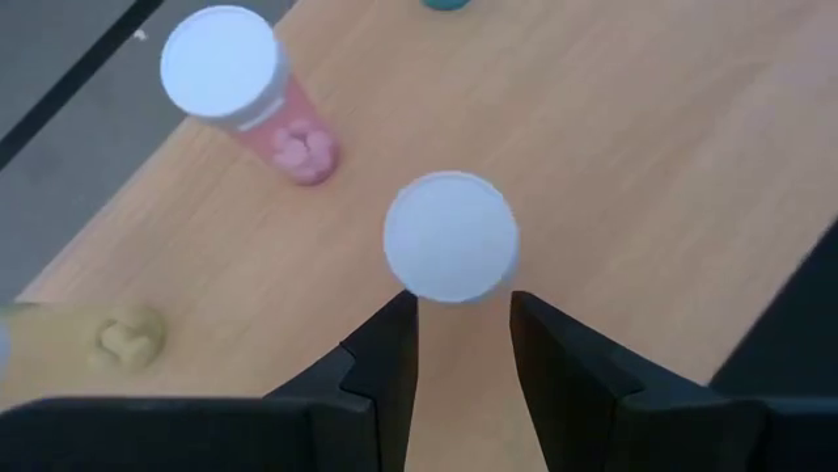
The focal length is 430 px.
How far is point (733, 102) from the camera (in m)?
0.147
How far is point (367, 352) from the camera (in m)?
0.071
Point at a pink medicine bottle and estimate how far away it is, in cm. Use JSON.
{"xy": [231, 84], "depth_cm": 8.9}
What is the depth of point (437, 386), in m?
0.141
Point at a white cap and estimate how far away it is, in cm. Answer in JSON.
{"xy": [449, 224], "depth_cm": 9.5}
